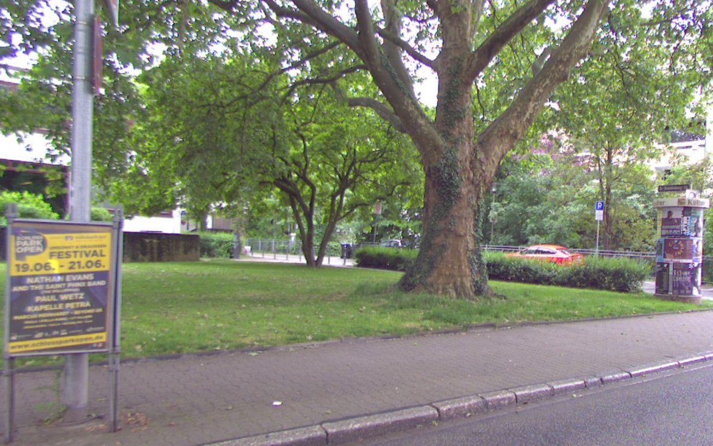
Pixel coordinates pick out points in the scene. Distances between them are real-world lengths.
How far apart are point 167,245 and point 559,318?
66.5ft

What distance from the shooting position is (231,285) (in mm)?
15168

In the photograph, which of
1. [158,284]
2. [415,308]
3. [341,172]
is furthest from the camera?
[341,172]

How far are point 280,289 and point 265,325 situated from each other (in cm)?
585

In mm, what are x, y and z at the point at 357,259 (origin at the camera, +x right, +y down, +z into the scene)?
(108, 1776, 30451)

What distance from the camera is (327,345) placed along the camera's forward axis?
26.7ft

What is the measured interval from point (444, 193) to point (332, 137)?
46.6 ft

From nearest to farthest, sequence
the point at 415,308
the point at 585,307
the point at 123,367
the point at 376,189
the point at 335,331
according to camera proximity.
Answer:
the point at 123,367 → the point at 335,331 → the point at 415,308 → the point at 585,307 → the point at 376,189

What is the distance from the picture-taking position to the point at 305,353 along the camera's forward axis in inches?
300

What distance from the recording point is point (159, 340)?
7.65 meters

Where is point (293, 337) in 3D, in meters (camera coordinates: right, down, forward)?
(-0.84, 1.49, 8.25)

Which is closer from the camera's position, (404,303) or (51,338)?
(51,338)

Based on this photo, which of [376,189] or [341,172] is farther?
[376,189]

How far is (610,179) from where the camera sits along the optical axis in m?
29.1

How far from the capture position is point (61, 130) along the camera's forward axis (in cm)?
1500

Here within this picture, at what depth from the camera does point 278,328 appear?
28.5 ft

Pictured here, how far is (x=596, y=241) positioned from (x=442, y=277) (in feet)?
74.3

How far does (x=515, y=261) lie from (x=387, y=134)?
25.2 feet

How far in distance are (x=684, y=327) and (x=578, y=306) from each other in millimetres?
2096

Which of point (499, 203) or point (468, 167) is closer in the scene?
point (468, 167)

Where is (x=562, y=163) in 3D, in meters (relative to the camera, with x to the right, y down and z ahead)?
(12.12, -3.41, 34.36)

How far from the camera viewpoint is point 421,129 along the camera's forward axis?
1171cm

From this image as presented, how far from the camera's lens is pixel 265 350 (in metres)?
7.79
